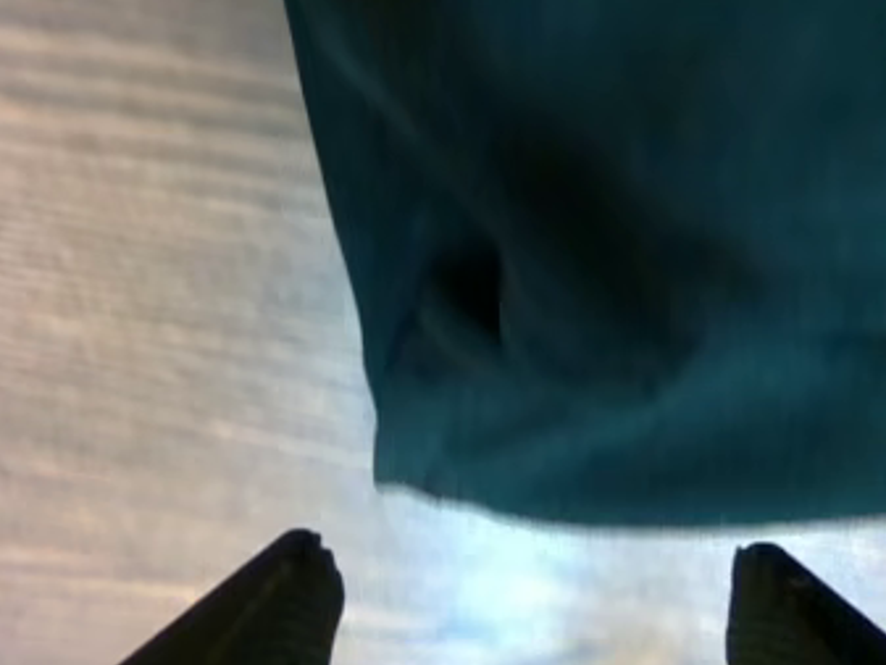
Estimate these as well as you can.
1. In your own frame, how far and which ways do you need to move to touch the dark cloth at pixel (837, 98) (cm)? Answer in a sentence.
Move the gripper 4.9 centimeters to the right, 3.8 centimeters up and 6.2 centimeters forward.
